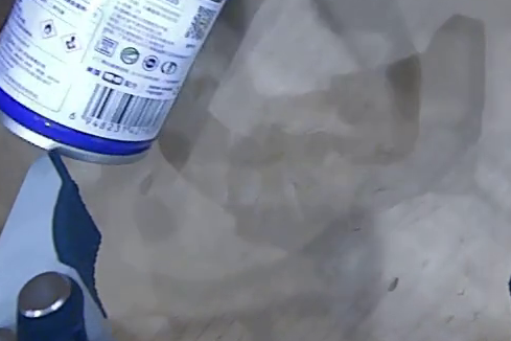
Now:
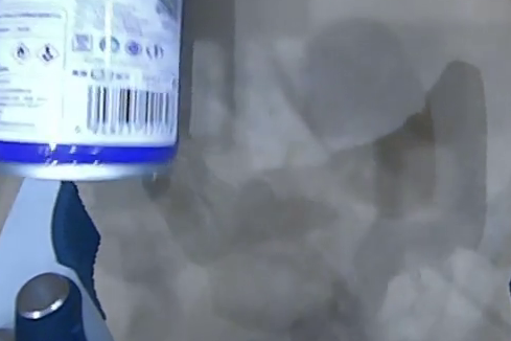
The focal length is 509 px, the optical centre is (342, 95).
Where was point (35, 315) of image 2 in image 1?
on the gripper
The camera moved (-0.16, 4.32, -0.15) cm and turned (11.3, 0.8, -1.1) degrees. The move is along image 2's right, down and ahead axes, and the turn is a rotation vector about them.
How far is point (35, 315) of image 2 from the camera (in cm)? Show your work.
Match in image 1: it moves with the camera, so can't triangulate
Depth by eye: about 7.7 cm
